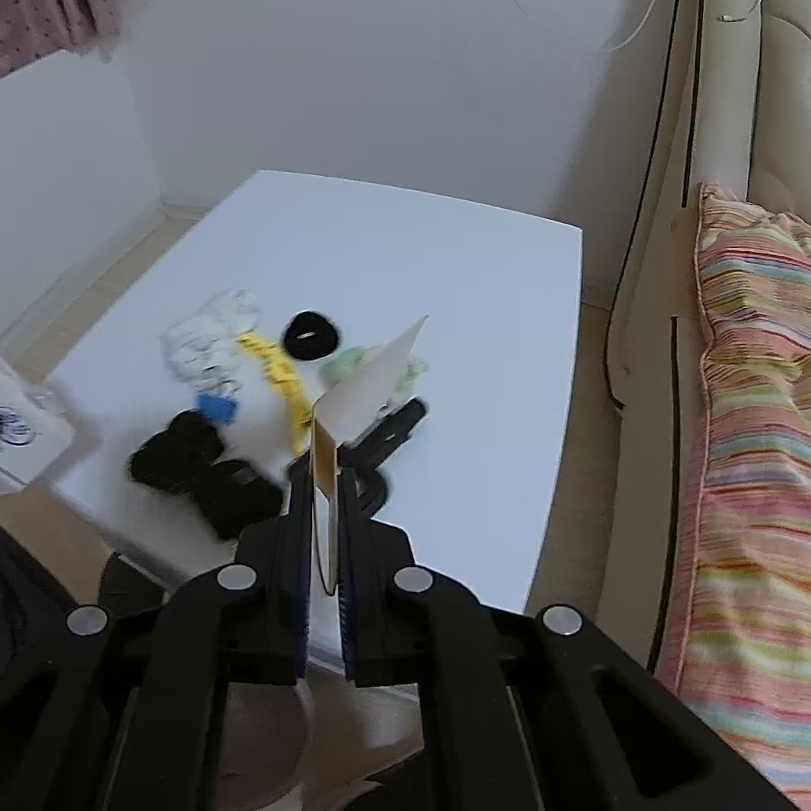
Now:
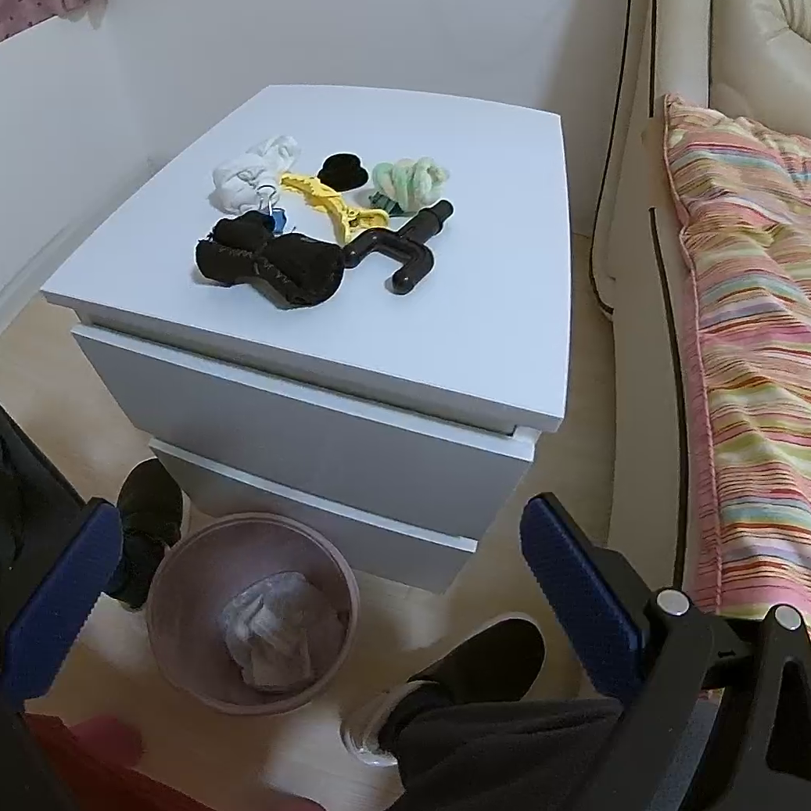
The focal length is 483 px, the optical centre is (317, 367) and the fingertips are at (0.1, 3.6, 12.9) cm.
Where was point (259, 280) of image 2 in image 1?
[195, 501]
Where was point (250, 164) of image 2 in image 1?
[202, 332]
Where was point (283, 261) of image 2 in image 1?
[212, 506]
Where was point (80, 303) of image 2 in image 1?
[34, 484]
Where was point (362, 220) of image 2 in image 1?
[312, 431]
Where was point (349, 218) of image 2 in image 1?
[303, 419]
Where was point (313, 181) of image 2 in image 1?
[275, 350]
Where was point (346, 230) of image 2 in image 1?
[297, 437]
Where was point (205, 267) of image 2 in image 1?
[139, 478]
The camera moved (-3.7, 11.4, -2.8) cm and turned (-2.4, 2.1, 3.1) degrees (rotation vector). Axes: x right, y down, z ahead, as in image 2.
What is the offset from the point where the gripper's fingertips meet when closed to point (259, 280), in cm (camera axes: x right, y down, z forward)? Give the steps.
Match in image 1: (195, 501)
Lens distortion: small
Corrected for the turn = (195, 501) rotated by (2.4, -2.1, -3.1) degrees = (184, 487)
Parallax in y = 487 - 280 = 207 px
Pixels from centre = 487 - 367 = 120 px
Depth = (focal length * move down - pixels from centre * move ahead) / parallax = (483 * 11.4 - 120 * (-2.8)) / 207 = (5506.2 - (-336)) / 207 = 5842.2 / 207 = 28.2 cm
Right of the camera = (x - centre x) * depth / focal length = (259 - 317) * 28.2 / 483 = -3.4 cm
Down from the camera = (y - centre y) * depth / focal length = (280 - 367) * 28.2 / 483 = -5.1 cm
Offset = (right, down, depth) - fingertips = (-3.4, -5.1, 28.2) - (0.1, 3.6, 12.9) = (-3.5, -8.7, 15.3) cm
Between the fingers? no
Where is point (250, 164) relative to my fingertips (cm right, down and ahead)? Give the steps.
Match in image 1: (202, 332)
Lens distortion: too large to triangulate
Depth: about 31.7 cm
Right of the camera: about -4.7 cm
Down from the camera: about -14.3 cm
Offset = (right, down, depth) - fingertips = (-4.7, -14.3, 31.7) - (0.1, 3.6, 12.9) = (-4.8, -17.9, 18.8) cm
Between the fingers? no
